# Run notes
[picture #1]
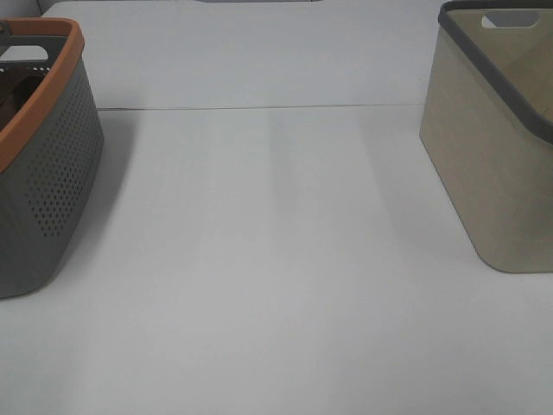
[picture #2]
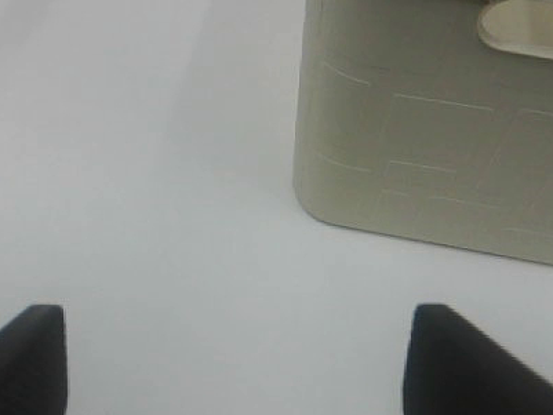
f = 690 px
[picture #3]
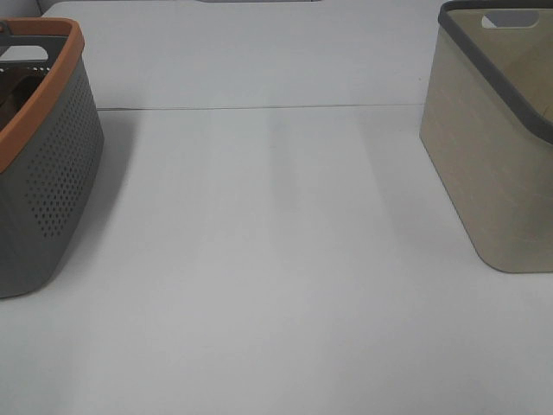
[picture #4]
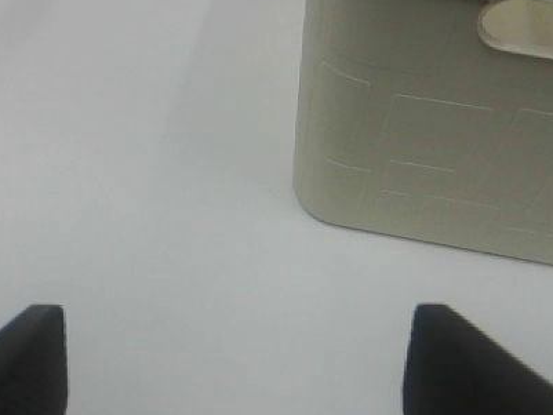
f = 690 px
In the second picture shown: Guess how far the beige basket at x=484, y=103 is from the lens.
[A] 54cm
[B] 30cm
[B]
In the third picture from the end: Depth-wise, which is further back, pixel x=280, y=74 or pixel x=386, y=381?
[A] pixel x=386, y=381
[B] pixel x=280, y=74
[B]
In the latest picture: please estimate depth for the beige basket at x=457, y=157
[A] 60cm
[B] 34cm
[B]
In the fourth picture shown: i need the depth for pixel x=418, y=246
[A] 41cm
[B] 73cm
[A]
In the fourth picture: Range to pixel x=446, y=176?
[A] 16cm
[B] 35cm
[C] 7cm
[B]
